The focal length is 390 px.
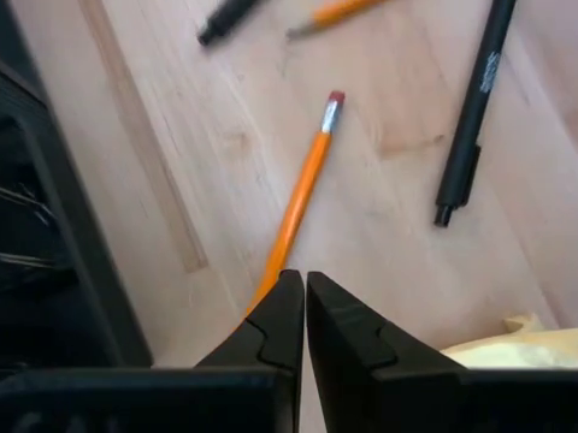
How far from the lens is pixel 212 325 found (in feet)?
0.551

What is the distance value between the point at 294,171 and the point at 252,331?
0.124m

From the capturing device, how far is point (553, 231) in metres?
0.184

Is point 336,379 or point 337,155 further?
point 337,155

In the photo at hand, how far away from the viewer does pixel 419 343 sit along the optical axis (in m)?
0.067

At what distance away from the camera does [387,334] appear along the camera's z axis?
69mm

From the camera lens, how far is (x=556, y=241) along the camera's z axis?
183mm

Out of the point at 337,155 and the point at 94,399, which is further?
the point at 337,155

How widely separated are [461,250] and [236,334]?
14.2 cm

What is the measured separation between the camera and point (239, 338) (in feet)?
0.216

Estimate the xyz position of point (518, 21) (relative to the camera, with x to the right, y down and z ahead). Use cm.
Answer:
(11.3, -9.7, 19.8)

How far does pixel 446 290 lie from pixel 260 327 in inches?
5.14

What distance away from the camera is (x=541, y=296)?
17.9 cm

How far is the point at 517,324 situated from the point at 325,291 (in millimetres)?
128

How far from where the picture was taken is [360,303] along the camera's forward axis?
0.272 feet

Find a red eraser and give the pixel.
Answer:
(336, 96)

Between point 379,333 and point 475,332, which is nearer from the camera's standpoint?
point 379,333

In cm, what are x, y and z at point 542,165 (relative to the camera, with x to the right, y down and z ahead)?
(11.9, -2.4, 18.9)
